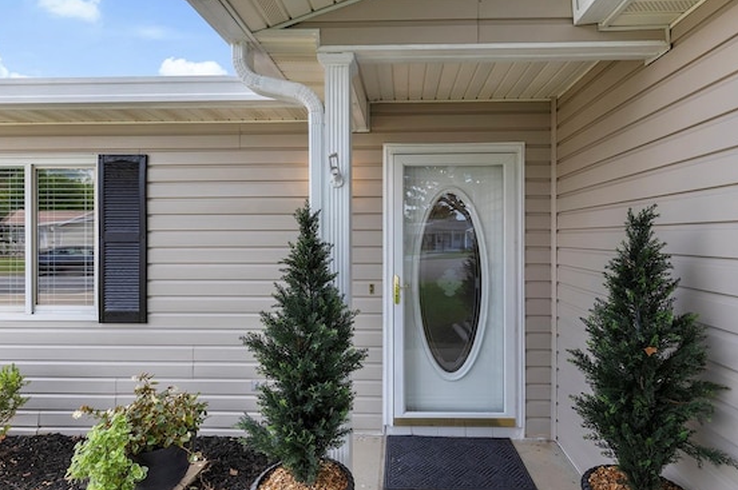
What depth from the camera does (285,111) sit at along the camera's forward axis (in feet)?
9.18

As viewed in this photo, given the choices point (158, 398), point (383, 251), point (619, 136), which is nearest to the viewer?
point (619, 136)

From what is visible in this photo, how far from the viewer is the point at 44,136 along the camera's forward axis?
122 inches

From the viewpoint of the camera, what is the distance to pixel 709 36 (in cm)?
141

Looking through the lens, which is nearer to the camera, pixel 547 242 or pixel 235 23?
pixel 235 23

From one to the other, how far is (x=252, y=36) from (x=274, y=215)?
1428 mm

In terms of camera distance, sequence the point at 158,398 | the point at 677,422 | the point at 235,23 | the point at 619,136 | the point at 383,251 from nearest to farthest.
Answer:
the point at 677,422
the point at 235,23
the point at 619,136
the point at 158,398
the point at 383,251

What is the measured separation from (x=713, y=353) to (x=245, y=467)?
104 inches

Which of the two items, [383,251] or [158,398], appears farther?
[383,251]

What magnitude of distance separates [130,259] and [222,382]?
1.17 meters

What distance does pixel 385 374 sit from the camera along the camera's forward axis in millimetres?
2929

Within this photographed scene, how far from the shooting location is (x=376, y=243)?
2.93m

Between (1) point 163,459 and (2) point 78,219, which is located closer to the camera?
(1) point 163,459

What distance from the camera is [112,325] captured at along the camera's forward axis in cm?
309

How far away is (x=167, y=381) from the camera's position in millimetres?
3086

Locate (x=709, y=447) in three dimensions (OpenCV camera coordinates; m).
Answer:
(1.32, 0.79, 1.44)

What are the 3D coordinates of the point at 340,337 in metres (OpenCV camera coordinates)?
(-0.12, 0.39, 1.67)

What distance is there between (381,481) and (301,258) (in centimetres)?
162

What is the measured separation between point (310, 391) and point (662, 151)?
6.11 feet

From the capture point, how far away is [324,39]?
1.77 m

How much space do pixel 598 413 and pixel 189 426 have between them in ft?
7.30

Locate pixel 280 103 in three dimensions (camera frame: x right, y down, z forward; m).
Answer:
(-0.60, -0.96, 2.64)

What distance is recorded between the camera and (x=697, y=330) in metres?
1.38
